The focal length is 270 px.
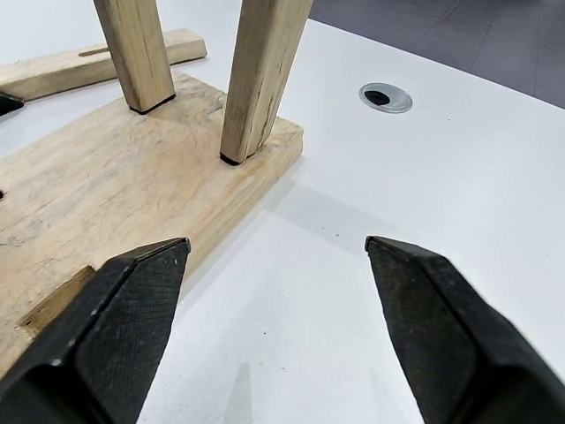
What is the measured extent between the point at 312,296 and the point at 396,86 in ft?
0.92

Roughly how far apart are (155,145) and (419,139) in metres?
0.23

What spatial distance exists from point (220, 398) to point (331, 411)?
0.05 metres

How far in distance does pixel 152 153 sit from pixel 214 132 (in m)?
0.05

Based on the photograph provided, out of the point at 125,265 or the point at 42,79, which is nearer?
the point at 125,265

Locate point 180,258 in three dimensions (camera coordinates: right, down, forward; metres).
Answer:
(-0.035, 0.011, 0.095)

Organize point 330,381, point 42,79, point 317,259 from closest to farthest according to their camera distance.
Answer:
point 330,381 → point 317,259 → point 42,79

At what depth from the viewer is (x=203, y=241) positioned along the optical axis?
15.8cm

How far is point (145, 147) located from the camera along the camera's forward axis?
0.18 metres

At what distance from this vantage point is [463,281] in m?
0.06

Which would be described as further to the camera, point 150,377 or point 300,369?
point 300,369

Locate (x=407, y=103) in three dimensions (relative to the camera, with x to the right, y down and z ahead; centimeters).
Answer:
(13.9, -13.6, 29.4)

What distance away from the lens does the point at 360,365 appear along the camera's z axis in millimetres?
143

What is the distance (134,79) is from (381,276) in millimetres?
207

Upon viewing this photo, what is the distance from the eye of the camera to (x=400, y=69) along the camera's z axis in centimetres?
33.6

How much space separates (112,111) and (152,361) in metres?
0.20

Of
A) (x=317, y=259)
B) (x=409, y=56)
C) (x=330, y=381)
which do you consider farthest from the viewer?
(x=409, y=56)

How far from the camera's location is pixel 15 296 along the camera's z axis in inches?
4.77

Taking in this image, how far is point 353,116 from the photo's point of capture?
0.896ft

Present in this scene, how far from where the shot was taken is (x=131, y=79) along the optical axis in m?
0.19

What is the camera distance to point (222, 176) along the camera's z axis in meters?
0.17

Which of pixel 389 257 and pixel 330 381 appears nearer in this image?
pixel 389 257

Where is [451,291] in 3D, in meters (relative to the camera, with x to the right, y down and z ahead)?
(0.038, 0.014, 0.060)
